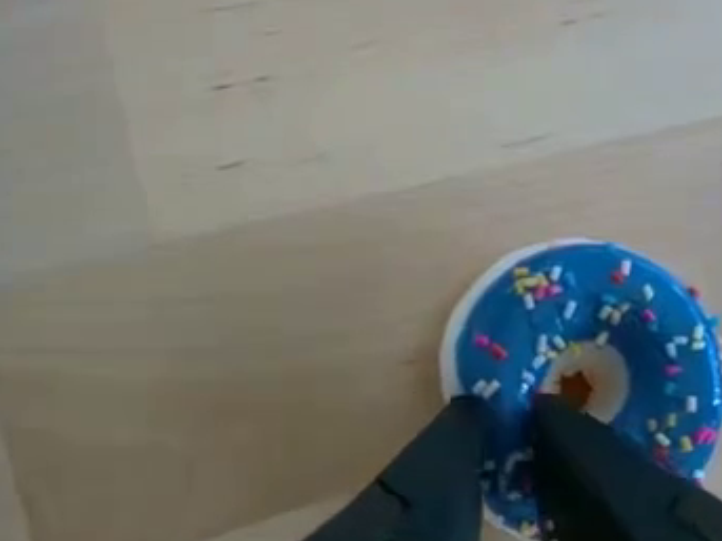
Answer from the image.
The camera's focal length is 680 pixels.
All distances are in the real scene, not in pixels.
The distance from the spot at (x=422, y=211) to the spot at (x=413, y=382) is 3.0 cm.
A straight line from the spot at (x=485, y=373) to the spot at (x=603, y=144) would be 5.7 cm long.
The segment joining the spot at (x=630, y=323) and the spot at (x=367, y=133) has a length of 5.6 cm.
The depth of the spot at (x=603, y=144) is 13.2 cm.
